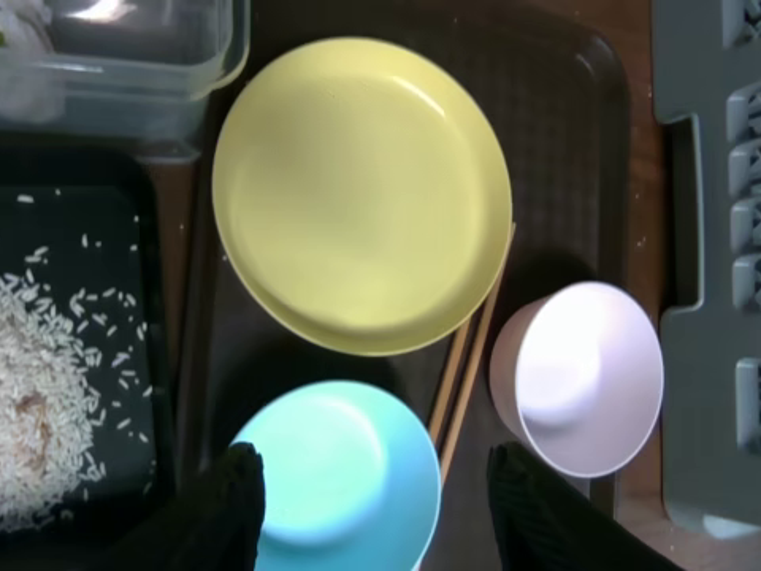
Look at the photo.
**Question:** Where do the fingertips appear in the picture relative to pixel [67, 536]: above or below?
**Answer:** above

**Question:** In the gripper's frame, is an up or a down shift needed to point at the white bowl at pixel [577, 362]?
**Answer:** down

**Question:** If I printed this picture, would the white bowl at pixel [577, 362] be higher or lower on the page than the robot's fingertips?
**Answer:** higher

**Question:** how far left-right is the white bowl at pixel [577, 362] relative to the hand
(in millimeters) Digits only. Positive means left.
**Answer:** -149

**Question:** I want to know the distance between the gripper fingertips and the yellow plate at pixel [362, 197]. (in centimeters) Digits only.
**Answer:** 23.8

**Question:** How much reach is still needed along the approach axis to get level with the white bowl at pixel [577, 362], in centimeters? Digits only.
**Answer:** 23.9

